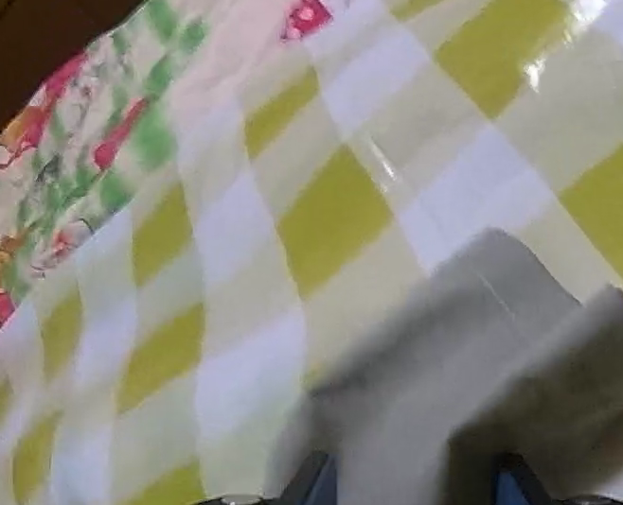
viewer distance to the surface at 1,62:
82.6 inches
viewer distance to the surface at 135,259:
17.7 inches
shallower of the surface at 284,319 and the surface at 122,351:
the surface at 284,319
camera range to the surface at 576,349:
5.1 inches
